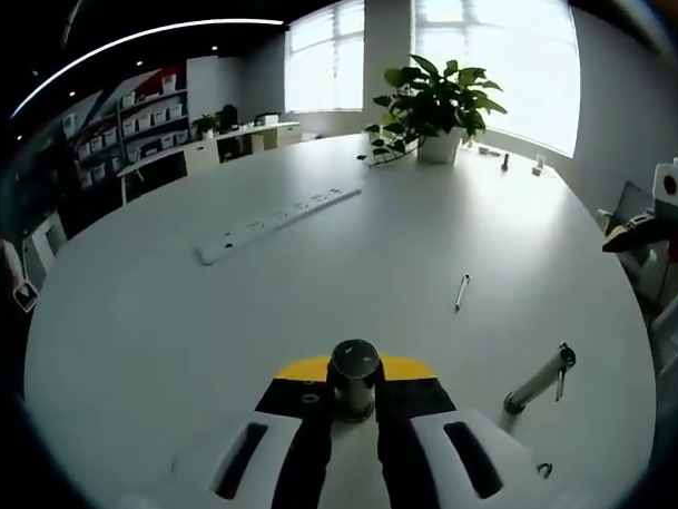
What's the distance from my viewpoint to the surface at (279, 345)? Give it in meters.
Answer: Its depth is about 0.166 m.
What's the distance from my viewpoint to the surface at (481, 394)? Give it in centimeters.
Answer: Somewhere near 12.0 cm.
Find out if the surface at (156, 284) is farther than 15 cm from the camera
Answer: yes
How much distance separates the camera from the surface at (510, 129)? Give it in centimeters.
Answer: It's 154.4 cm away.
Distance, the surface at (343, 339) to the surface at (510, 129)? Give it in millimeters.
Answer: Around 2439 mm, point to point.
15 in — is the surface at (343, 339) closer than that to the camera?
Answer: yes
